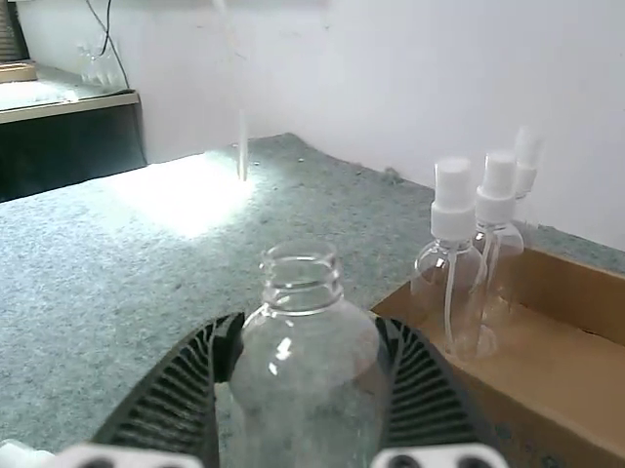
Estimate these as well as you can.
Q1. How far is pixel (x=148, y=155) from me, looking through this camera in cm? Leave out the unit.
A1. 124.3

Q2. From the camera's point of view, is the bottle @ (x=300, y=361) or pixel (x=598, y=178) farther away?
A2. pixel (x=598, y=178)

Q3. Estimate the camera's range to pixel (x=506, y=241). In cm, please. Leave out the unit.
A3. 26.5

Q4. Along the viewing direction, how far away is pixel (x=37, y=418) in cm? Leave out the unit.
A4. 26.3

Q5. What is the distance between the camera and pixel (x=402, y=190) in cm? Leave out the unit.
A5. 55.7

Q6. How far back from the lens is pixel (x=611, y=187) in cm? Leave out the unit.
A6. 41.1

